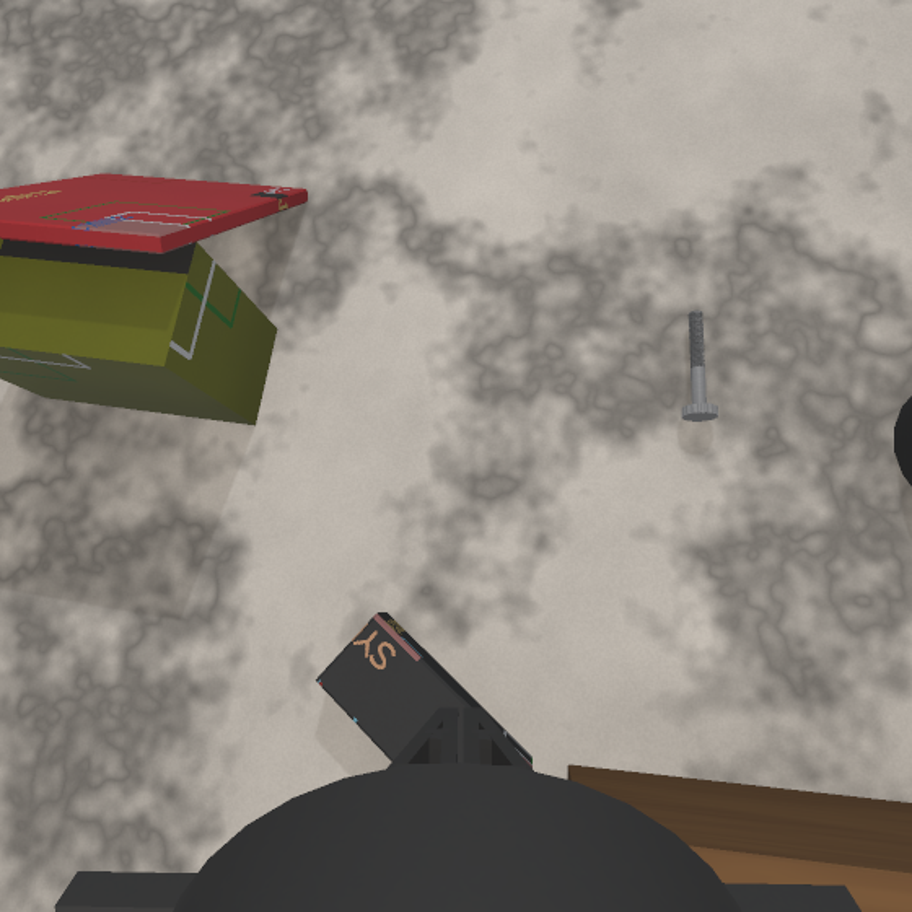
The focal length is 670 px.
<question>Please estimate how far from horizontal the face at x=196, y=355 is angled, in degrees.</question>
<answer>90</answer>
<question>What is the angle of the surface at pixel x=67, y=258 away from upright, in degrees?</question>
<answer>90</answer>
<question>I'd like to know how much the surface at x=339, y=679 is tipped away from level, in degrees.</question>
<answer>0</answer>
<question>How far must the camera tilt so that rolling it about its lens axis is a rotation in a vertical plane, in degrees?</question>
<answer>76</answer>
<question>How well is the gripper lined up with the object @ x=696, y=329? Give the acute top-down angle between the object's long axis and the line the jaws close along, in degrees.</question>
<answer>89</answer>
